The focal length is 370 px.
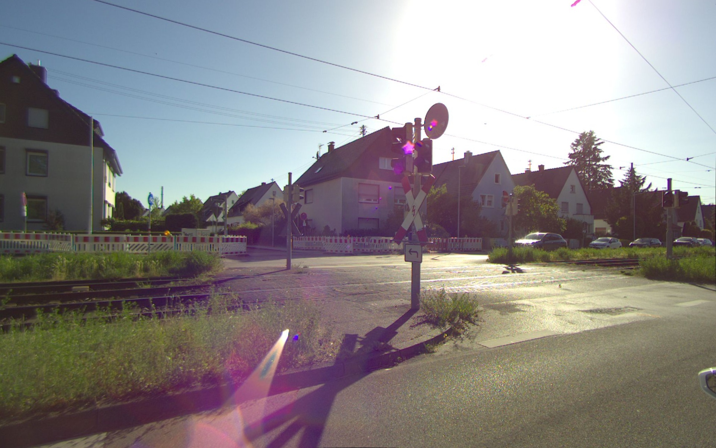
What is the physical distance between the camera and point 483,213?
37591 millimetres

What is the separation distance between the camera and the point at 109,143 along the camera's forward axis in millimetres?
24551

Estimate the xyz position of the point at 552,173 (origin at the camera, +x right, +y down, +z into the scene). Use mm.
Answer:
(27844, -7446, 53297)

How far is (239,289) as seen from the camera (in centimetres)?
797

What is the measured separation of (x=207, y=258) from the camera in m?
11.9

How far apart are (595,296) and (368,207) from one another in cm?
2723

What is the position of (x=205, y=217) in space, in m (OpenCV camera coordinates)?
(-31.34, -1.80, 74.17)

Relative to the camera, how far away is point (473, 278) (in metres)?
10.6

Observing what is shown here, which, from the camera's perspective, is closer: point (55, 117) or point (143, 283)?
point (143, 283)

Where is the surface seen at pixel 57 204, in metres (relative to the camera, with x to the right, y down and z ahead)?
(-19.27, -1.38, 23.32)

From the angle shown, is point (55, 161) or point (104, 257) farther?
point (55, 161)

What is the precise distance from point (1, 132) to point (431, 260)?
2632 centimetres

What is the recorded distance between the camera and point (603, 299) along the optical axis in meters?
7.90

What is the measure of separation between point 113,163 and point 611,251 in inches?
1496

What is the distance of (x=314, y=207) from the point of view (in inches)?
1519

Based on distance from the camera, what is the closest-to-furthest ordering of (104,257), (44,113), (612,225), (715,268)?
(104,257) → (715,268) → (44,113) → (612,225)

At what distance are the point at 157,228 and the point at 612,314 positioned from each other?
71.3 feet

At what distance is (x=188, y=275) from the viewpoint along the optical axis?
11.0m

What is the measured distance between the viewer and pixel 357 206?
34.5 meters

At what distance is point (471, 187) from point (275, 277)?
118 ft

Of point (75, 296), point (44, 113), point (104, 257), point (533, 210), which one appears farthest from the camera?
point (533, 210)

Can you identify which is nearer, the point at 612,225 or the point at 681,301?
the point at 681,301

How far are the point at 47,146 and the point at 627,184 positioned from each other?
217ft
